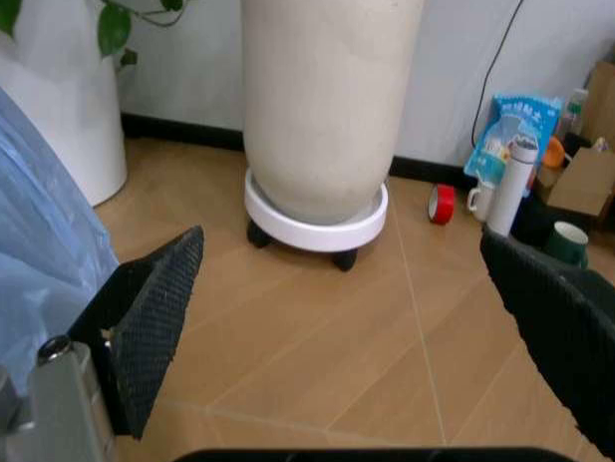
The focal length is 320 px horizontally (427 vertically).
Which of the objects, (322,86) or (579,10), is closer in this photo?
(322,86)

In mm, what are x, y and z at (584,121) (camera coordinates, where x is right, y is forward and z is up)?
(895, 1025, 265)

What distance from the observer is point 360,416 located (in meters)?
0.556

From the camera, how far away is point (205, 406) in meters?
0.540

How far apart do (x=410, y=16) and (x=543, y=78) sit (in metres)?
0.743

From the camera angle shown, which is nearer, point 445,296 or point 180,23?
point 445,296

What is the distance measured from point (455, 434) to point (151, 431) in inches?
19.87

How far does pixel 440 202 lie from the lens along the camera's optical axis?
0.967 metres

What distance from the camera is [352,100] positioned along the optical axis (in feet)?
2.029

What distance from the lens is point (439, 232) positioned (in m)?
0.980

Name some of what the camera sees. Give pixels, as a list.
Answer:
- blue bag (31, 258)

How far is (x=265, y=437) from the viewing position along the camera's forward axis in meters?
0.515

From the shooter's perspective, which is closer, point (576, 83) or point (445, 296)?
point (445, 296)

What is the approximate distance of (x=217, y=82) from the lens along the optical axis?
1153 mm

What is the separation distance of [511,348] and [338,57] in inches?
23.18

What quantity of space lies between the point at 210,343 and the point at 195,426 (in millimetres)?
132

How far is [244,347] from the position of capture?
62.9 centimetres

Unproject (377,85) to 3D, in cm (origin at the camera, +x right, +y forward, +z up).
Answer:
(13.6, 62.6, 21.3)
